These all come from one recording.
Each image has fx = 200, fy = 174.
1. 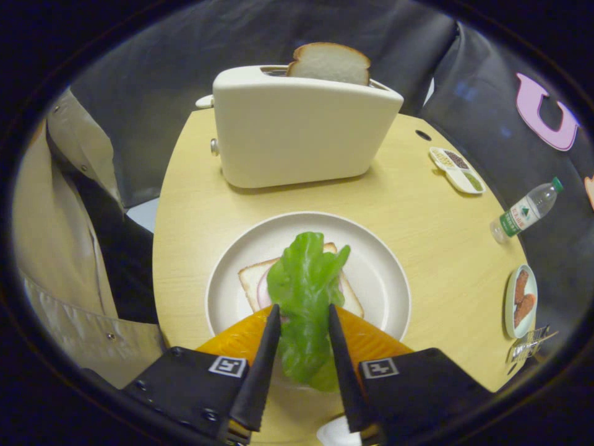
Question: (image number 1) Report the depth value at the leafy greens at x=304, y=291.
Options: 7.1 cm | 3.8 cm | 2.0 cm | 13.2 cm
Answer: 13.2 cm

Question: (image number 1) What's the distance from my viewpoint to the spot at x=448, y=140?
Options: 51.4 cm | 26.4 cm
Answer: 51.4 cm

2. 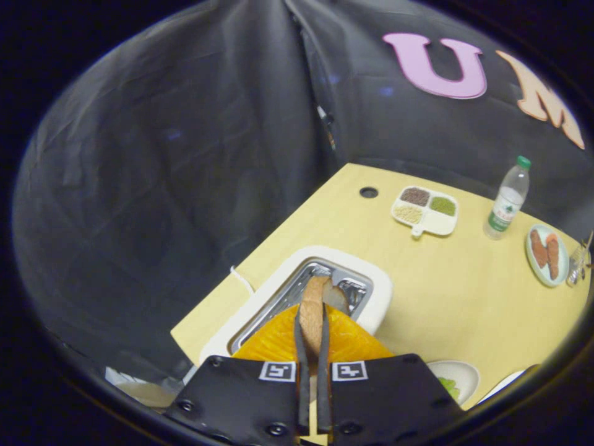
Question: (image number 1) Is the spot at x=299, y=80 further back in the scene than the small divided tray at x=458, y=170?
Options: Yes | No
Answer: No

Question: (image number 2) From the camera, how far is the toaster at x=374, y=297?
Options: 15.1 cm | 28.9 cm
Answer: 15.1 cm

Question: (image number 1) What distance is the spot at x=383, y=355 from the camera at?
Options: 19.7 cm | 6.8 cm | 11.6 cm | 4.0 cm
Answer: 6.8 cm

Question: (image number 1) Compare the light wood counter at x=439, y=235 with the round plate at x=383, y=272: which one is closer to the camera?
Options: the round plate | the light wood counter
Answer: the round plate

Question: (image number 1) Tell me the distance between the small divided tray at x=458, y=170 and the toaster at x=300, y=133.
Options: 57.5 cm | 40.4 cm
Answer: 40.4 cm

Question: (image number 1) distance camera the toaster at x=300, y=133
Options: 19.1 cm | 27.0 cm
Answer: 19.1 cm

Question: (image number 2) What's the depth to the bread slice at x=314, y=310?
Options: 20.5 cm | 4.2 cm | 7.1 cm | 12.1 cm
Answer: 12.1 cm

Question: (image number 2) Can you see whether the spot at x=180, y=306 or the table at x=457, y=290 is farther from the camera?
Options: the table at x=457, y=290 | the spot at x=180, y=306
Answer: the spot at x=180, y=306

